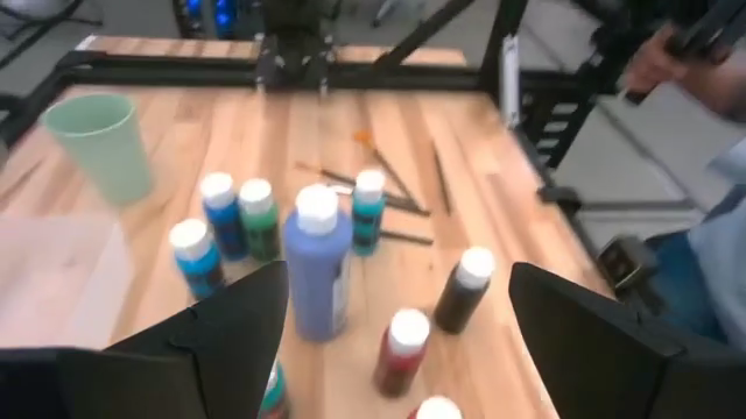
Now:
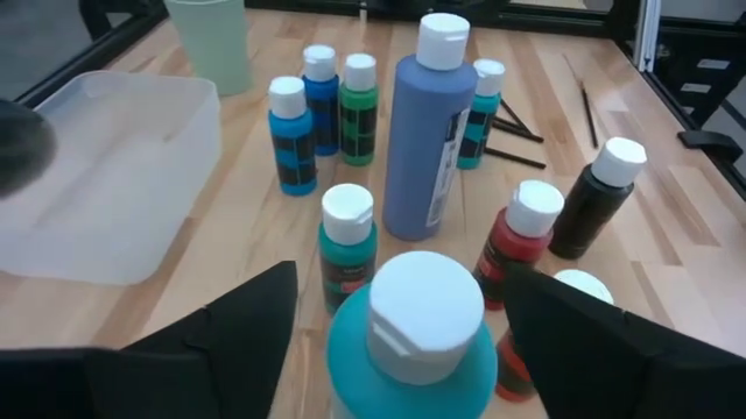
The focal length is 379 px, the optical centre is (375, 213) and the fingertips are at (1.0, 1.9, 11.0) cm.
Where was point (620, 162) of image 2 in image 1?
[473, 275]
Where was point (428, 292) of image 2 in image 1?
out of view
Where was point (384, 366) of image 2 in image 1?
out of view
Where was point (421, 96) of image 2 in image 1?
[308, 255]
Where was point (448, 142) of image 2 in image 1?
[336, 278]
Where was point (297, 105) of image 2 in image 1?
[201, 248]
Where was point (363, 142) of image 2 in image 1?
[269, 251]
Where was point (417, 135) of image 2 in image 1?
[311, 280]
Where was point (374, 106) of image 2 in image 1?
[275, 223]
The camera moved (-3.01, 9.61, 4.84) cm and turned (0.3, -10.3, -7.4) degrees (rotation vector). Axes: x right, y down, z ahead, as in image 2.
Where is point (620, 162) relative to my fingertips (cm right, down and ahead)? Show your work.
In image 1: (473, 275)
Lens distortion: small
Corrected for the turn = (473, 275) rotated by (-0.3, 10.3, 7.4) degrees = (540, 299)
Disparity in y = 299 - 162 = 137 px
Pixels from centre = 299 - 213 = 86 px
Depth = (focal length * move down - pixels from centre * move ahead) / disparity = (379 * 9.61 - 86 * 4.84) / 137 = (3642.19 - 416.24) / 137 = 3225.95 / 137 = 23.5 cm
Right of the camera ~ 15.4 cm
Down from the camera ~ -3.2 cm
From the fingertips = (right, down, depth) - fingertips = (15.4, -3.2, 23.5) - (1.0, 1.9, 11.0) = (14.4, -5.1, 12.5) cm
Between the fingers? no
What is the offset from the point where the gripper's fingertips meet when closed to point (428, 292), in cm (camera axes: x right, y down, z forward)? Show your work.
In image 1: out of view, so can't triangulate
Estimated depth ~ 9.2 cm
Right of the camera = (x - centre x) * depth / focal length = (428 - 375) * 9.2 / 379 = 1.3 cm
Down from the camera = (y - centre y) * depth / focal length = (292 - 213) * 9.2 / 379 = 1.9 cm
From the fingertips = (right, down, depth) - fingertips = (1.3, 1.9, 9.2) - (1.0, 1.9, 11.0) = (0.3, 0.0, -1.8) cm
Between the fingers? yes
